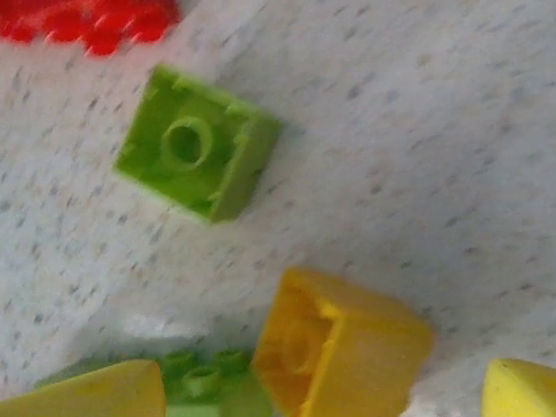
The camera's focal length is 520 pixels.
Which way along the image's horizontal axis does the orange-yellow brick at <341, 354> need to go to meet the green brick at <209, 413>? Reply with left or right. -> left
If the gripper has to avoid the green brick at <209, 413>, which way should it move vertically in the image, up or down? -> up
